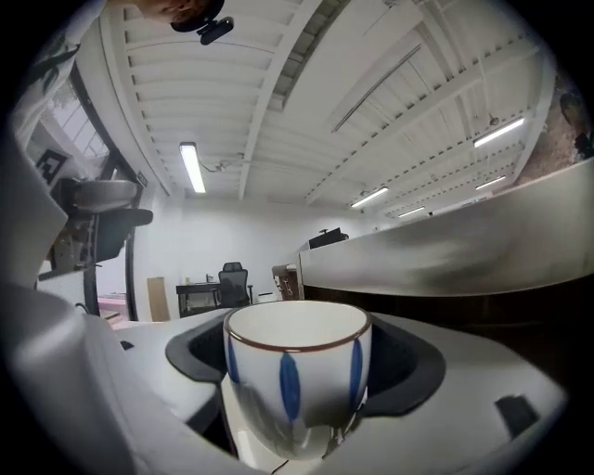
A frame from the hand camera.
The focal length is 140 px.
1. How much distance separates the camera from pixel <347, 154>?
236.6 centimeters
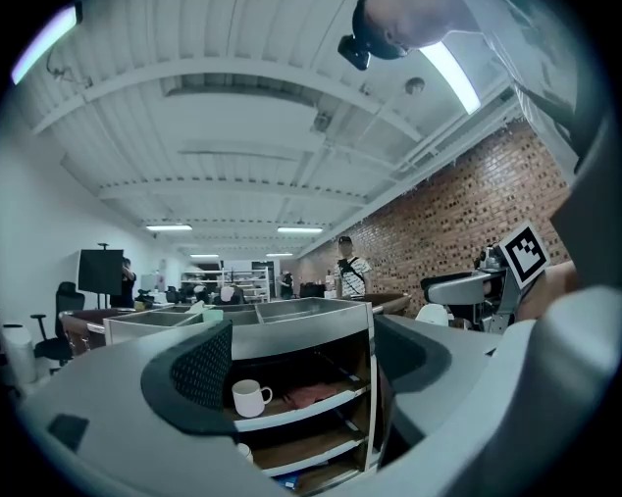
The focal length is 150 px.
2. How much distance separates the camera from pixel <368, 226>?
340.9 centimeters
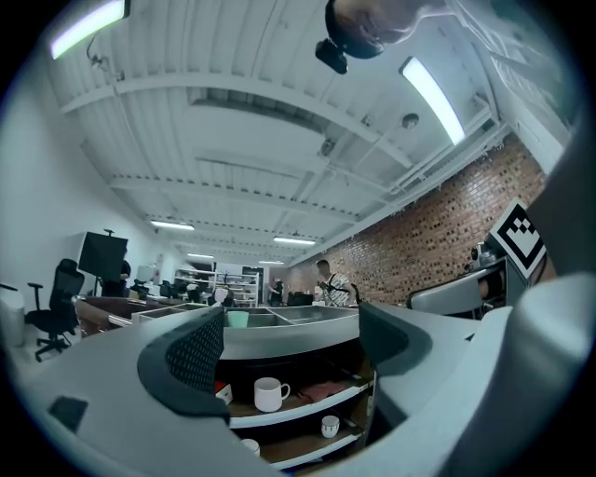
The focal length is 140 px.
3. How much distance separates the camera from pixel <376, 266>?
280.7 centimeters
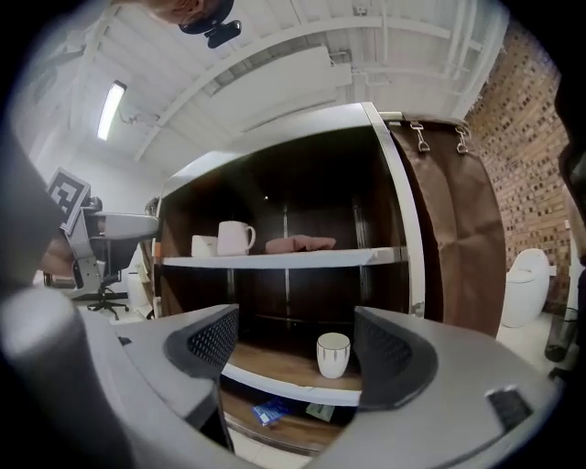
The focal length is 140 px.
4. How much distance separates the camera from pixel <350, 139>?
24.4 centimeters
